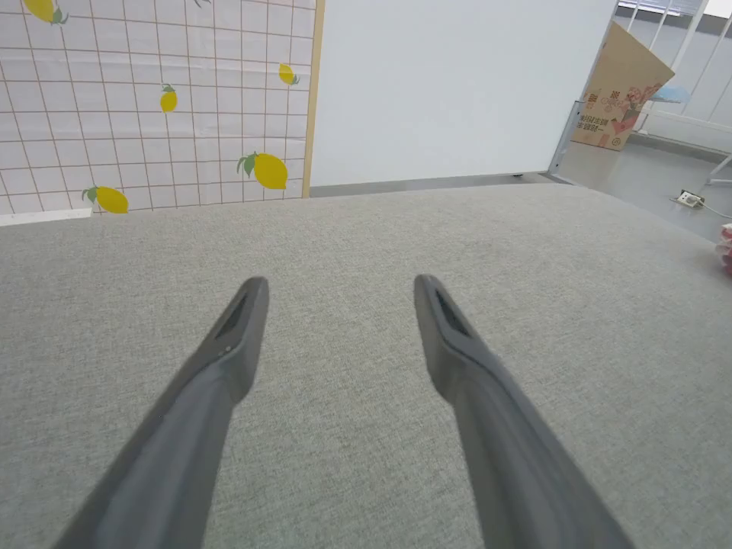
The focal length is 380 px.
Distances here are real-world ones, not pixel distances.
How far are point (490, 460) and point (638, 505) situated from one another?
15.5 cm

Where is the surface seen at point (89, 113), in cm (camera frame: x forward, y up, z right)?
(59.4, 28.7, -49.2)

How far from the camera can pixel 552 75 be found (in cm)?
127.6

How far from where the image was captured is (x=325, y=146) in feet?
3.300

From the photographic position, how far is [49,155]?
596 millimetres

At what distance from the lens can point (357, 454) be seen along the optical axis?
0.156m

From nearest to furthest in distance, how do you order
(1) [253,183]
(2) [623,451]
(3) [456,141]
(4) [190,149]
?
(2) [623,451]
(4) [190,149]
(1) [253,183]
(3) [456,141]

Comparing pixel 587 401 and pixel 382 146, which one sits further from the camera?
pixel 382 146

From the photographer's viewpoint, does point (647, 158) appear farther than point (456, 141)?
Yes

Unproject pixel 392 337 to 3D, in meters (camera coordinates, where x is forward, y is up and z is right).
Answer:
(0.215, -0.035, 0.014)

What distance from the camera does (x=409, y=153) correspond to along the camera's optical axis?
1.165 meters

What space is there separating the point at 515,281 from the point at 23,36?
0.775m

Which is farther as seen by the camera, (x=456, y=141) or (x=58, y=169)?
(x=456, y=141)

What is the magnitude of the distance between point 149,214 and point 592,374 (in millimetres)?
331

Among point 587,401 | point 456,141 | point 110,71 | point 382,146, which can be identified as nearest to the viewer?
point 587,401

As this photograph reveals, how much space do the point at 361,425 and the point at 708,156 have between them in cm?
343.2

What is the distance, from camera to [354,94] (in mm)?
963

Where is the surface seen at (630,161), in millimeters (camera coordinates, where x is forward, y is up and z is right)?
(2320, 680, 1575)

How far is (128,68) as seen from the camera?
0.586 metres

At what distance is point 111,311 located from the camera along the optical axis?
0.191m

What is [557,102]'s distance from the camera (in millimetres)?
1367

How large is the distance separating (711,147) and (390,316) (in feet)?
10.987

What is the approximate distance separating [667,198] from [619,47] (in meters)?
0.934
